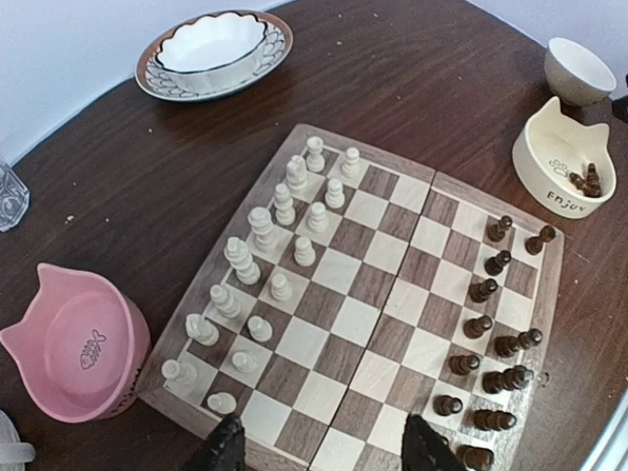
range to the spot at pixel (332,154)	32.4 cm
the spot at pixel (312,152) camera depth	29.4 cm
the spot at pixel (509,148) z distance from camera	36.2 cm
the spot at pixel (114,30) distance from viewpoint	38.8 cm
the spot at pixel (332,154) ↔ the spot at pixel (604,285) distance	31.4 cm
